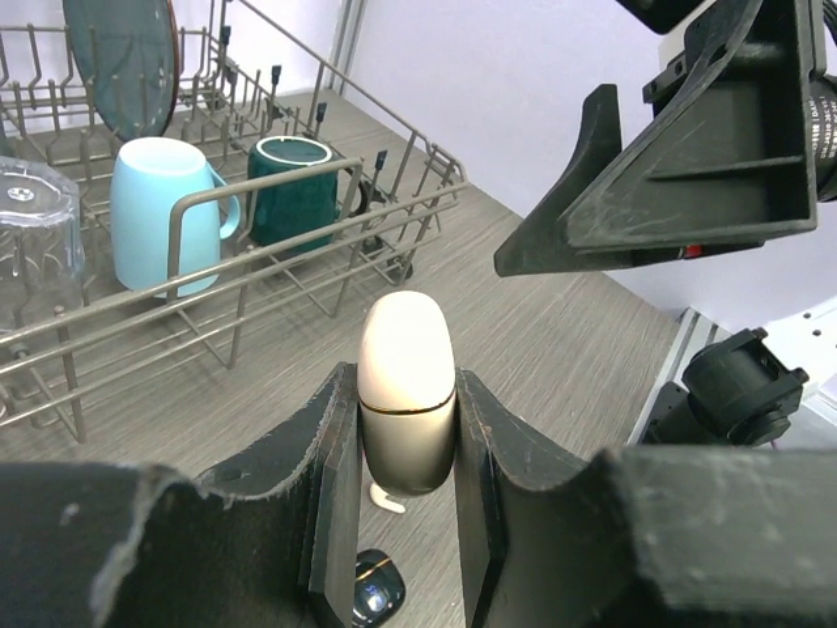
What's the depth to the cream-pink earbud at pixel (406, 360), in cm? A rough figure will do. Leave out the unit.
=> 11
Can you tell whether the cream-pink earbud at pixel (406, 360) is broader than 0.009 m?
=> Yep
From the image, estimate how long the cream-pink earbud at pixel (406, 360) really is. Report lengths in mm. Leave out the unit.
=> 48
